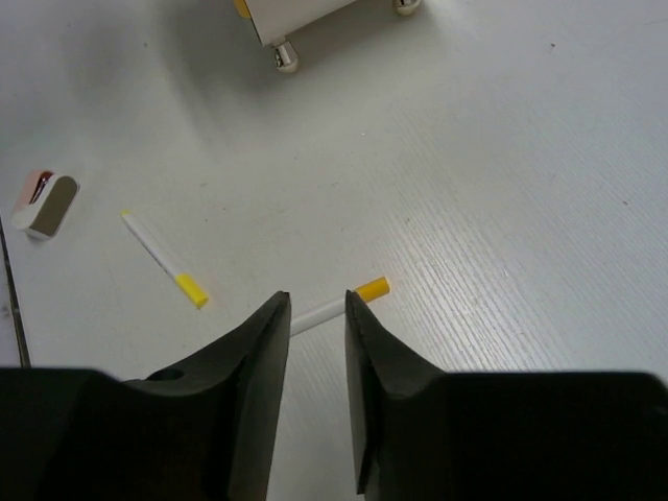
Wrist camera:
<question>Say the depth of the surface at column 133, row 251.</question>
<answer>It's 14.4in away.</answer>
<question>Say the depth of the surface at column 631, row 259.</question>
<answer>It's 11.3in away.</answer>
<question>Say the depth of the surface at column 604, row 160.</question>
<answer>It's 12.3in away.</answer>
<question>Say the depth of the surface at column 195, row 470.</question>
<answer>It's 2.4in away.</answer>
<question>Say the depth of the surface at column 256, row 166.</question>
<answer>It's 14.5in away.</answer>
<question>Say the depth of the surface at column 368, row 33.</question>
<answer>It's 15.4in away.</answer>
